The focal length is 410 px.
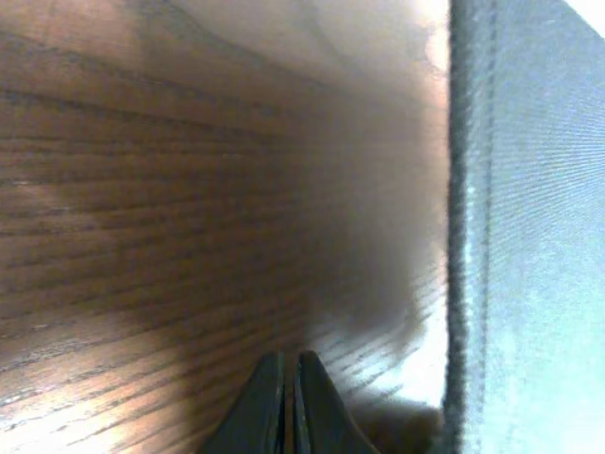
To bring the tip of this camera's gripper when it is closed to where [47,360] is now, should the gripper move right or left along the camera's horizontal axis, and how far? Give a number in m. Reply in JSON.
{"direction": "left", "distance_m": 0.059}

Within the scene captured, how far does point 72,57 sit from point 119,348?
8.0 cm

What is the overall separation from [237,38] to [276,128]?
0.04 m

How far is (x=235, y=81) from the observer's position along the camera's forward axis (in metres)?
0.15

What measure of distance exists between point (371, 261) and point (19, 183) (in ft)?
0.52

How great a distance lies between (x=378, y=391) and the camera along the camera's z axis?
21.3cm

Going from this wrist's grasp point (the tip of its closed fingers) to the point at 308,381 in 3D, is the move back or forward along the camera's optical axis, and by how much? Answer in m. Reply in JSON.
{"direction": "back", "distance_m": 0.020}

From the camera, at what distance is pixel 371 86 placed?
21.5 centimetres

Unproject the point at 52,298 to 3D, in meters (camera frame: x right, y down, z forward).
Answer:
(-0.064, 0.018, 0.101)

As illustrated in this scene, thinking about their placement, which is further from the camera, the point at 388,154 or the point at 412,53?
the point at 412,53

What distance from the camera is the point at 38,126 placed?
0.10 meters

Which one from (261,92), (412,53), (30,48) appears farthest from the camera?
(412,53)

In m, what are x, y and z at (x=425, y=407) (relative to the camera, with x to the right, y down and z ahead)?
(0.075, 0.111, 0.252)

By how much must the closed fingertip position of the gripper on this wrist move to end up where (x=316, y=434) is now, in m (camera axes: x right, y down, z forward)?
(0.007, -0.004, -0.037)

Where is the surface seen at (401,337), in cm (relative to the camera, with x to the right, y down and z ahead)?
(5.5, 6.2, 23.2)

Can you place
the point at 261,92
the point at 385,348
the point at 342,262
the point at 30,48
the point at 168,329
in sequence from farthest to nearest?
the point at 385,348 > the point at 342,262 > the point at 261,92 > the point at 168,329 > the point at 30,48

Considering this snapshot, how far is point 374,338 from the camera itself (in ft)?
0.69

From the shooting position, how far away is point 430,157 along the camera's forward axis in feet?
0.87

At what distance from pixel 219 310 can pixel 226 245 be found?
0.89 inches

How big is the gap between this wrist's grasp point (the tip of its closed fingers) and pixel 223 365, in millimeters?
52

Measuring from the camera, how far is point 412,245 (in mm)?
245

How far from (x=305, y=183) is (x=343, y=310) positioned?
0.206 feet

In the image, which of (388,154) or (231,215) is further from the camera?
(388,154)

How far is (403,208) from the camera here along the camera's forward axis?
238mm

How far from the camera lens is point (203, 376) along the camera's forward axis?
13.4 cm

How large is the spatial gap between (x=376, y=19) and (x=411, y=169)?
0.280 ft
